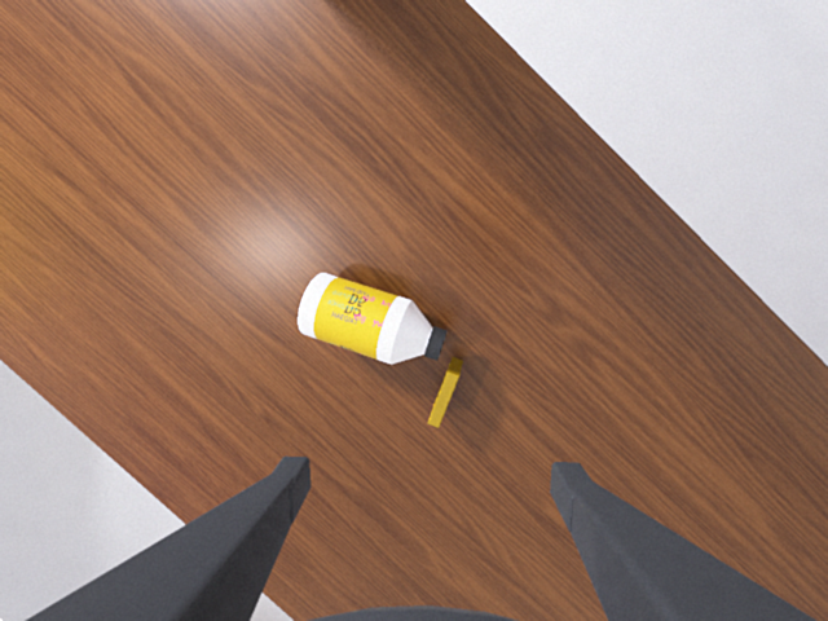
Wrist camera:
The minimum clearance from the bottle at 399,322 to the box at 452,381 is 1.4 cm.
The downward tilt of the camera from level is 68°.
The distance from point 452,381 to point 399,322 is 8.0 cm.
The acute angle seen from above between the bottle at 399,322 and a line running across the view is 14°.
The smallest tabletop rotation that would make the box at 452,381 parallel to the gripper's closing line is 72°.
